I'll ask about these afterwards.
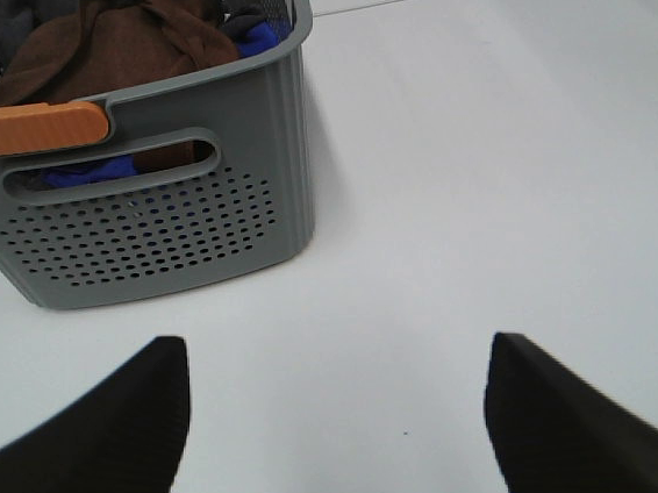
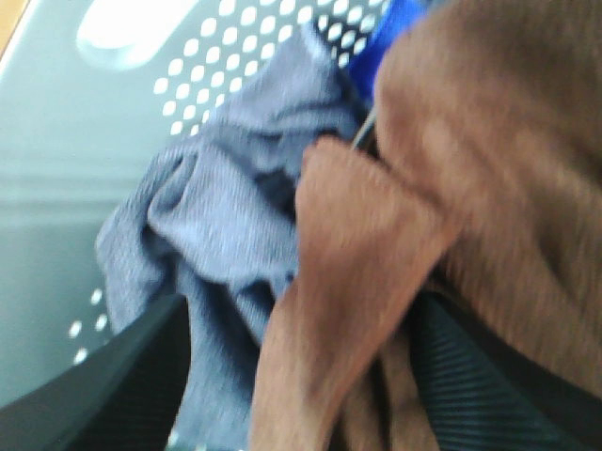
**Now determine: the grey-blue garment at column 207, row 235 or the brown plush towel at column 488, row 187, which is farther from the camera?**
Farther: the grey-blue garment

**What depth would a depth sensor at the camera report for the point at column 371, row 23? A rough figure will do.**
It's roughly 185 mm from the lens.

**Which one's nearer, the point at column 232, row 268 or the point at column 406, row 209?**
Should be the point at column 406, row 209.

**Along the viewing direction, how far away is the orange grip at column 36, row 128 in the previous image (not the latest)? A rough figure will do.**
290 mm or so.

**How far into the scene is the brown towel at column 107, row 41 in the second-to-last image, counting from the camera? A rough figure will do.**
Estimated at 466 mm.

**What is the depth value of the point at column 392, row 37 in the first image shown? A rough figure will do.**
Roughly 662 mm from the viewpoint.

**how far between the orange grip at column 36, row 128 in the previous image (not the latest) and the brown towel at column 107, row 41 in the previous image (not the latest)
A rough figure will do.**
Roughly 209 mm.

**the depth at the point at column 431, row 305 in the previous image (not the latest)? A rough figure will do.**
Roughly 429 mm from the viewpoint.

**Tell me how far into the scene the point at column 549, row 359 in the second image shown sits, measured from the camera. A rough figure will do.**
Approximately 107 mm.

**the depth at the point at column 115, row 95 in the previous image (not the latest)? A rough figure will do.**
The point at column 115, row 95 in the previous image (not the latest) sits about 291 mm away.

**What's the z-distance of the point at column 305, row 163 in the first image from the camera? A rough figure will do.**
The depth is 398 mm.

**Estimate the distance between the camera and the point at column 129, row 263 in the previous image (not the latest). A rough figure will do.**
About 402 mm from the camera.

